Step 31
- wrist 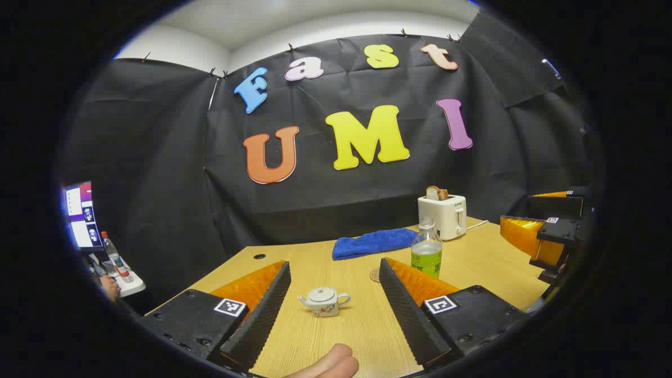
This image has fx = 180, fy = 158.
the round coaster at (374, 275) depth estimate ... 40 cm.
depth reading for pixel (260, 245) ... 82 cm.
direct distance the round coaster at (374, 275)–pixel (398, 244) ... 17 cm.
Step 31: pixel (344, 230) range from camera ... 77 cm.
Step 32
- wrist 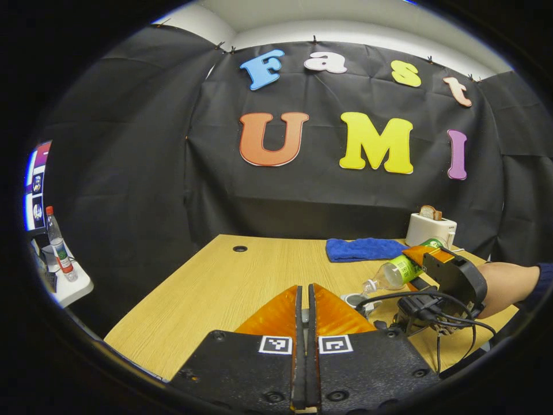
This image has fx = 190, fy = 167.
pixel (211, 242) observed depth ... 70 cm.
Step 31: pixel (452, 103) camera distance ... 66 cm.
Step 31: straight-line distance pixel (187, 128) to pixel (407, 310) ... 119 cm.
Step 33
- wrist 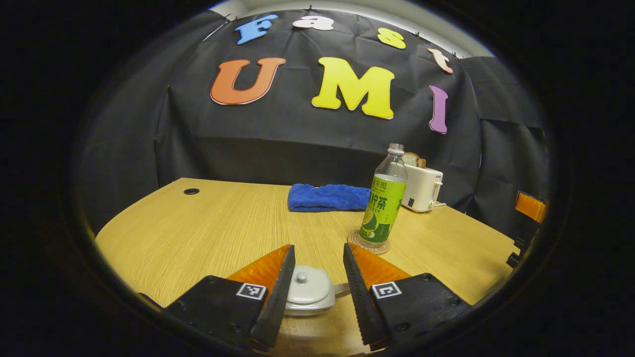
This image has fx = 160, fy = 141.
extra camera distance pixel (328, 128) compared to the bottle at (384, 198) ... 32 cm.
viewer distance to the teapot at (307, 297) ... 9 cm.
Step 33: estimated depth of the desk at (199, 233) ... 22 cm.
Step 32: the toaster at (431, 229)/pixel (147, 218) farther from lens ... Pixel (147, 218).
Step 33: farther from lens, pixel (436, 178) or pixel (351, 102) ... Pixel (351, 102).
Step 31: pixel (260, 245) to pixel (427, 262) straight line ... 80 cm.
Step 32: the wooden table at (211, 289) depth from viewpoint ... 38 cm.
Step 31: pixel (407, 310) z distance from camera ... 7 cm.
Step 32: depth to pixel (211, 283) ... 40 cm.
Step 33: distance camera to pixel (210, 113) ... 47 cm.
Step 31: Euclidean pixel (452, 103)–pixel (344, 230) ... 89 cm.
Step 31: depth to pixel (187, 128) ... 71 cm.
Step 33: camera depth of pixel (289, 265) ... 11 cm.
